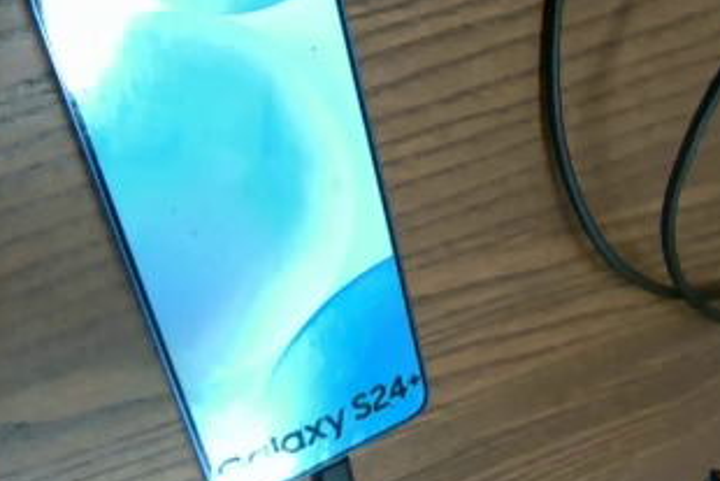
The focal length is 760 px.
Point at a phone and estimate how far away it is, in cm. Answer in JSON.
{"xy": [189, 12], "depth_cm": 18.3}
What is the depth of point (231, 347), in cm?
21.1
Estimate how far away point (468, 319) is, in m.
0.258
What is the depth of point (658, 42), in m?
0.267
